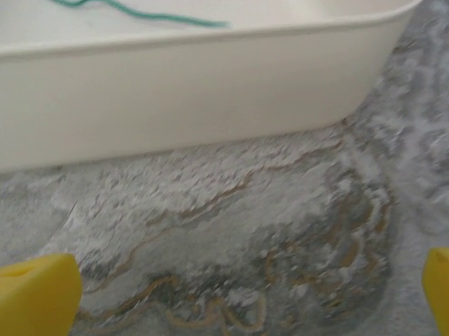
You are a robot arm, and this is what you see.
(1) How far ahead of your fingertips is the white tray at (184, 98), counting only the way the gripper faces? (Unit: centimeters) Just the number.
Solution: 6
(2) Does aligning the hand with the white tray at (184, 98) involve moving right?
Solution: no
